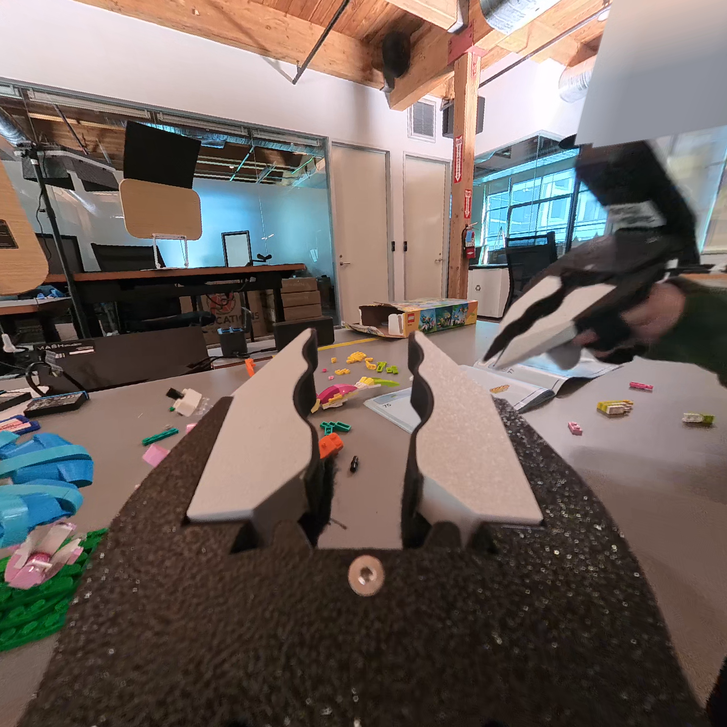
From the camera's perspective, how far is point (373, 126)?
4.106 m

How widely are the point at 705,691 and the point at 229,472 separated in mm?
195

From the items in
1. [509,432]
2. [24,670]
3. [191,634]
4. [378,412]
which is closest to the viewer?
[191,634]

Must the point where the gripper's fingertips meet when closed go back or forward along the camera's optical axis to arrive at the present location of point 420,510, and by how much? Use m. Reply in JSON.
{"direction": "back", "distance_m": 0.077}

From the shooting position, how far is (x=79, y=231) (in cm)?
295.7

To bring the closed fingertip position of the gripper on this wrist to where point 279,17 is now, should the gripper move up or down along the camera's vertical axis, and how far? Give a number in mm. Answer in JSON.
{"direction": "up", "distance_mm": 3611}

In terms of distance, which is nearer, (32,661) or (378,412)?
(32,661)

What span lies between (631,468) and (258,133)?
14.703 ft

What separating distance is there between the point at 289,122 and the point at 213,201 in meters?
1.293

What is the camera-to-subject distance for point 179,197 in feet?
4.783

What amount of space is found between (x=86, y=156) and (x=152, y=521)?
6.136 ft

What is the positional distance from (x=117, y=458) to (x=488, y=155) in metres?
5.870

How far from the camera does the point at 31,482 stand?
159mm

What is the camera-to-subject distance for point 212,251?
3.571 meters

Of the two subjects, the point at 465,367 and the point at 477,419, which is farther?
the point at 465,367

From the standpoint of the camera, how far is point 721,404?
0.331m

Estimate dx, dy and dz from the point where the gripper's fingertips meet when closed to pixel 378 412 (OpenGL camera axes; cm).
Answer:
(1.7, -7.1, -19.8)

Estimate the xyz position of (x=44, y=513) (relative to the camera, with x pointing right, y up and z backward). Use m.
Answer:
(-0.144, -0.068, -0.138)

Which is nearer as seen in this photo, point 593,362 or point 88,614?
point 88,614

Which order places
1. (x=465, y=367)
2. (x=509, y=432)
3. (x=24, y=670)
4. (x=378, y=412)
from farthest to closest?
(x=465, y=367)
(x=378, y=412)
(x=24, y=670)
(x=509, y=432)

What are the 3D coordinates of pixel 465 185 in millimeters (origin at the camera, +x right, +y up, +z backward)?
(1171, 2040, -3499)

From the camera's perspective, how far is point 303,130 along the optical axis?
3682 millimetres

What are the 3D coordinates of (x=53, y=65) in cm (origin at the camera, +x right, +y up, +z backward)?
(-260.0, 249.6, -255.6)

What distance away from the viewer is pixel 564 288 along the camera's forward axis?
0.281 meters

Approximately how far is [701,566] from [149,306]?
9.213ft

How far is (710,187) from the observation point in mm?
4786

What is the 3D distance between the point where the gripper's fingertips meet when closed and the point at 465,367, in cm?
33.8
